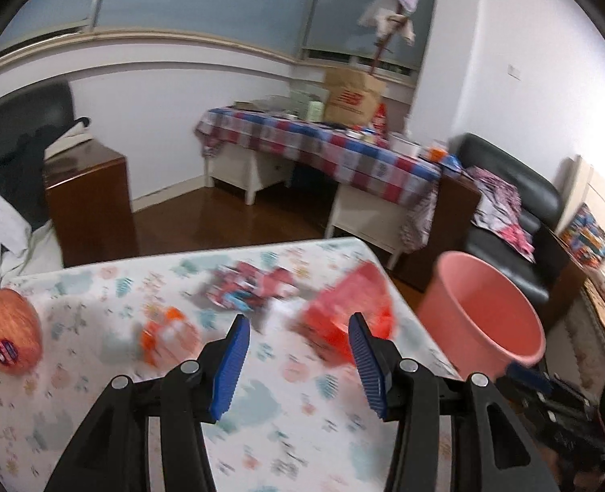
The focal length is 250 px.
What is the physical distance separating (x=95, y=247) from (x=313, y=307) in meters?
0.455

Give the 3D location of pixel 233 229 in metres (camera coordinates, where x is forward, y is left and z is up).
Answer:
(1.217, 0.346, 0.083)

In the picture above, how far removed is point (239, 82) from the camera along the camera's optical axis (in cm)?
134.3

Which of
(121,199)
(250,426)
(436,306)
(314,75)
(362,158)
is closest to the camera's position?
(250,426)

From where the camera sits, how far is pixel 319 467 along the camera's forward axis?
0.419 feet

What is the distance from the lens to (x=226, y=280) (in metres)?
0.216

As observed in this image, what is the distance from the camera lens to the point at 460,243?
86.4cm

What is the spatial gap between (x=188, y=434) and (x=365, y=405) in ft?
0.595

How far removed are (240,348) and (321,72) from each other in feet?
6.659

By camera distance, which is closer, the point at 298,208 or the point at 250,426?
the point at 250,426

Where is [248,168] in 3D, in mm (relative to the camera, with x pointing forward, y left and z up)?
(1349, 308, 441)

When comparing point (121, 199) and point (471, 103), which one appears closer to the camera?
point (121, 199)

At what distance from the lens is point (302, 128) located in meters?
1.068

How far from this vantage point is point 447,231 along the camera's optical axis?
87.8 cm

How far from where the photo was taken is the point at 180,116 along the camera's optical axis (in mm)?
1140

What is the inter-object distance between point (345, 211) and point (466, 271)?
2.814 feet

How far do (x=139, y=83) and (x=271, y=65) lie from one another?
3.200 feet

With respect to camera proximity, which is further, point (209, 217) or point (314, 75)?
point (314, 75)

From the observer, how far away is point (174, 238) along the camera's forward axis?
3.509ft

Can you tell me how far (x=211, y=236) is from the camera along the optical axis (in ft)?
3.739

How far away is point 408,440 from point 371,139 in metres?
1.210

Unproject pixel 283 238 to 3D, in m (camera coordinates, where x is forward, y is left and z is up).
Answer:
(1.242, 0.092, 0.038)

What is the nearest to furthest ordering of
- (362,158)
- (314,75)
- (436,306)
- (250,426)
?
1. (250,426)
2. (436,306)
3. (362,158)
4. (314,75)
